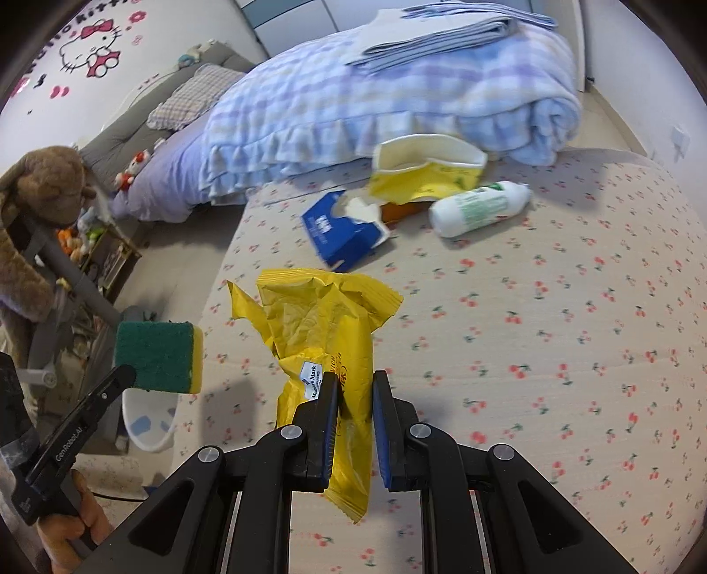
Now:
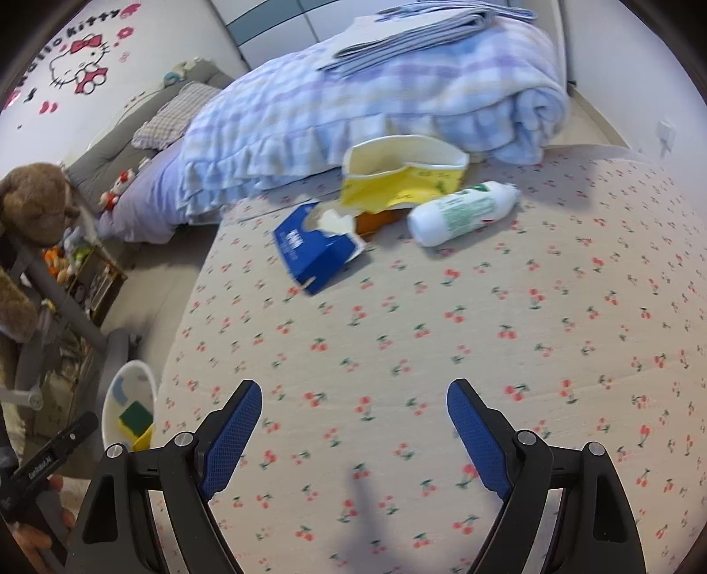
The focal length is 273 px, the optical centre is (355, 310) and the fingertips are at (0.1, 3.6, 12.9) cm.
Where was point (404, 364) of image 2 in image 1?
[422, 341]
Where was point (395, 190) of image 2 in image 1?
[419, 184]
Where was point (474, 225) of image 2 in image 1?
[489, 221]
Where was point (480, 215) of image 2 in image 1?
[495, 211]
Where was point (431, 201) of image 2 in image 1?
[451, 197]
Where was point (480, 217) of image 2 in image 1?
[494, 214]
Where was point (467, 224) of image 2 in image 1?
[482, 219]
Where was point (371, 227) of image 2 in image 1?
[395, 216]
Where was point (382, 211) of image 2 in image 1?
[406, 202]
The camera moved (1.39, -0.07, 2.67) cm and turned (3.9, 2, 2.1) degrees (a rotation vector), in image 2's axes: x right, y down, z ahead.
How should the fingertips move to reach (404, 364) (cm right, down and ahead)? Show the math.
Same point in image 1: (422, 341)
Lens distortion: too large to triangulate
Estimated depth ≈ 19.8 cm
Right of the camera = (x - centre x) * depth / focal length = (404 - 355) * 19.8 / 273 = 3.6 cm
Down from the camera = (y - centre y) * depth / focal length = (364 - 310) * 19.8 / 273 = 3.9 cm
From the fingertips = (right, down, depth) - fingertips = (3.6, 3.9, 19.8) - (0.1, 3.6, 12.9) = (3.5, 0.3, 6.9) cm
Would the fingertips close on that exact spot? no
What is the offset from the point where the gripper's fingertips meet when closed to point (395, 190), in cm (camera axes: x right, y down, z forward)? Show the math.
Same point in image 1: (419, 184)
Lens distortion: too large to triangulate
Estimated depth ≈ 24.0 cm
Right of the camera ≈ 3.8 cm
Down from the camera ≈ -11.4 cm
From the fingertips = (right, down, depth) - fingertips = (3.8, -11.4, 24.0) - (0.1, 3.6, 12.9) = (3.7, -15.0, 11.1) cm
Would the fingertips close on that exact spot? no
